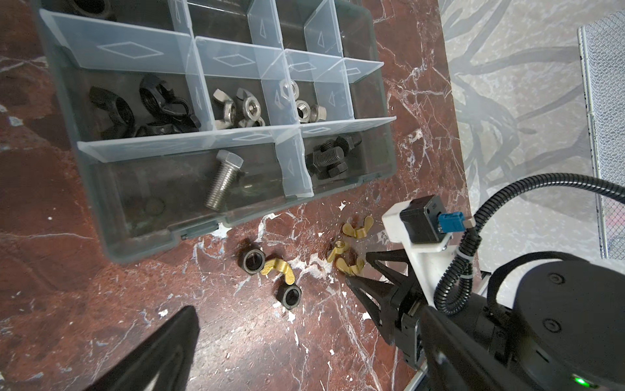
(1) Against the silver screw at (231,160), is the brass wing nut at (356,232) positioned right or left in this shot?
Solution: right
(2) Which side of the frame should the small black nut at (339,168) be slid toward to align with the gripper?
Solution: left
(3) To reach the silver screw, which is stationary, would the brass wing nut at (356,232) move closer to the camera or farther from the camera?
Solution: closer
(4) Tell me whether the small black nut at (339,168) needs to go down or up in the image to reach the brass wing nut at (356,232).
Solution: down
(5) Looking at the frame, which way is the silver screw from the brass wing nut at (356,232), up or down?
Solution: up
